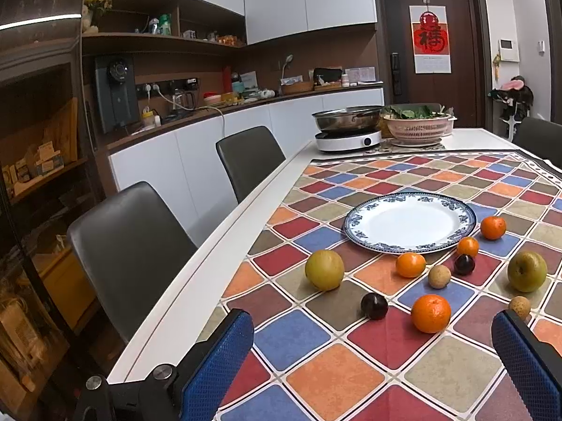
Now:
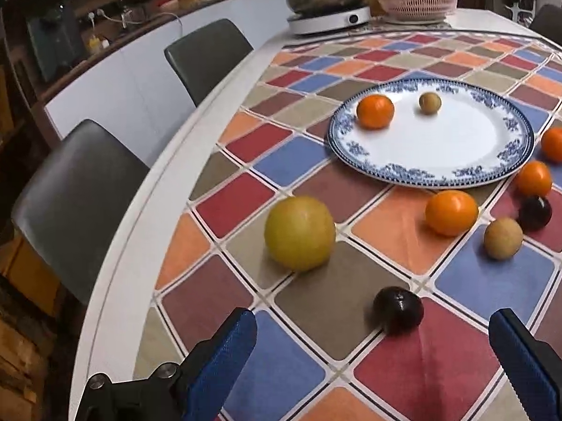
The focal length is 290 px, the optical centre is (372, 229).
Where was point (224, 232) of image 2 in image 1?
[273, 273]
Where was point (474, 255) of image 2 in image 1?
[423, 287]
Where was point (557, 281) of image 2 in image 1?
[475, 300]
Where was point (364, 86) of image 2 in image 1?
[370, 197]
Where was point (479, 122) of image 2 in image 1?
[442, 218]
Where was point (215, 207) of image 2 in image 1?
[266, 260]
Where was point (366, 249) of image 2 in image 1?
[361, 283]
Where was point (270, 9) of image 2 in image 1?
[298, 120]
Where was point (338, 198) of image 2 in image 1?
[347, 260]
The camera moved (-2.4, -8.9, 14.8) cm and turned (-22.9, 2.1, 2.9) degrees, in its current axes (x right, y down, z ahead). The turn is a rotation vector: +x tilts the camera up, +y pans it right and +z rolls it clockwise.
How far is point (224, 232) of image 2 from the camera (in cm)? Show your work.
Match in image 1: (273, 273)
Lens distortion: too large to triangulate
Estimated depth ≈ 23.4 cm
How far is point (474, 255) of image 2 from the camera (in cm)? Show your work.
Match in image 1: (423, 287)
Lens distortion: small
With the camera's turn undone = (423, 287) rotated by (22.9, -2.1, -2.9) degrees = (412, 167)
Disparity in y = 167 - 255 = -88 px
Pixels from centre = 167 - 229 = -62 px
Depth = (focal length × move down - pixels from centre × move ahead) / disparity = (290 × (-8.9) - (-62) × 14.8) / (-88) = (-2581 - (-917.6)) / (-88) = -1663.4 / (-88) = 18.9 cm
